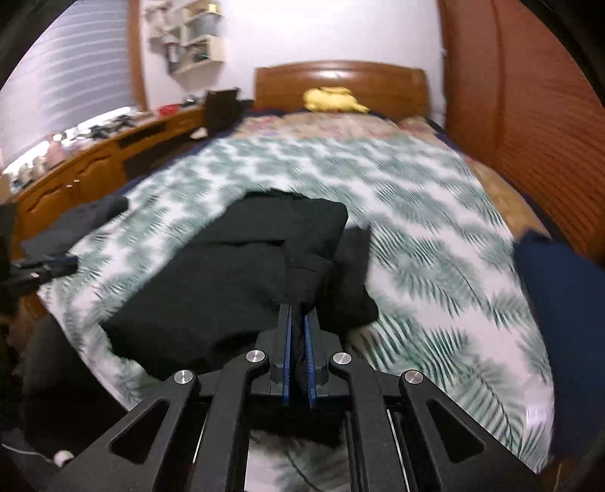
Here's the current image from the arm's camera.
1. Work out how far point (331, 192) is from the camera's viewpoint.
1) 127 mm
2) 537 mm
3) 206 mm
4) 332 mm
2) 537 mm
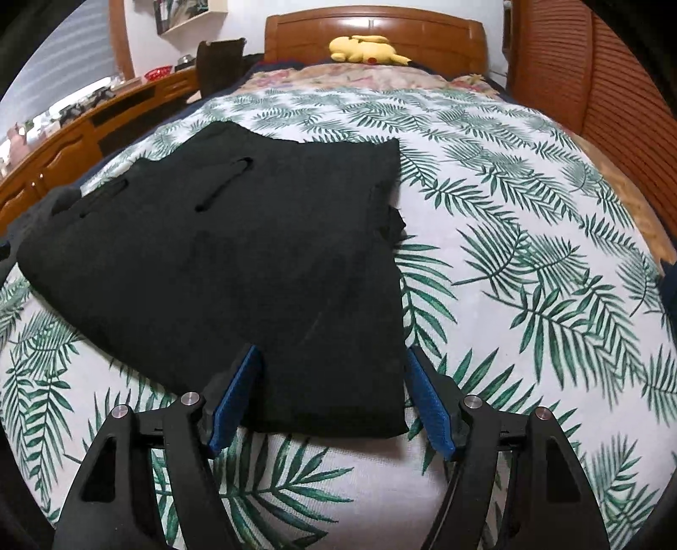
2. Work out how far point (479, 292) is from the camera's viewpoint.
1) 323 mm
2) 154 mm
2) 154 mm
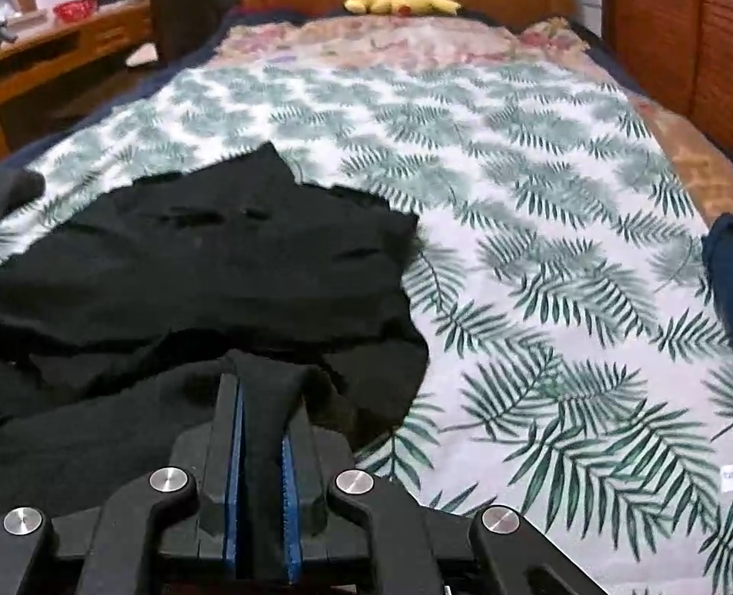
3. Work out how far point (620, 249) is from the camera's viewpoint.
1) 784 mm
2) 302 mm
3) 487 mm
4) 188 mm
3) 487 mm
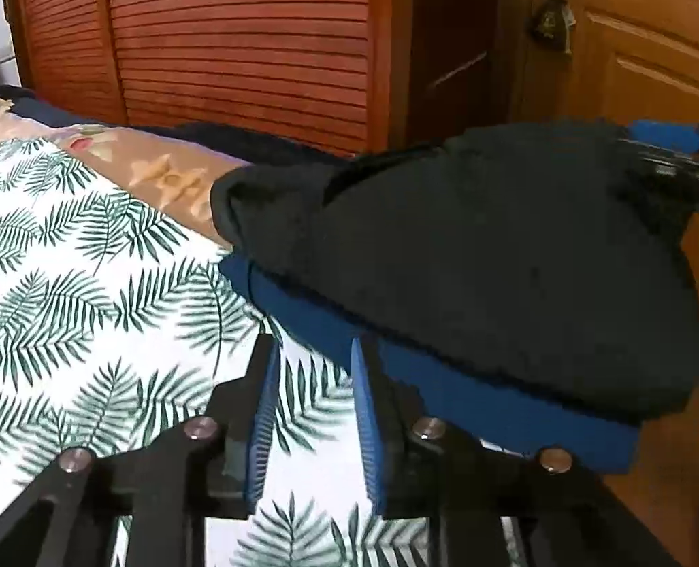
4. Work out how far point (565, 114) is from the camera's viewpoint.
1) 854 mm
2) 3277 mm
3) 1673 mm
1) 854 mm
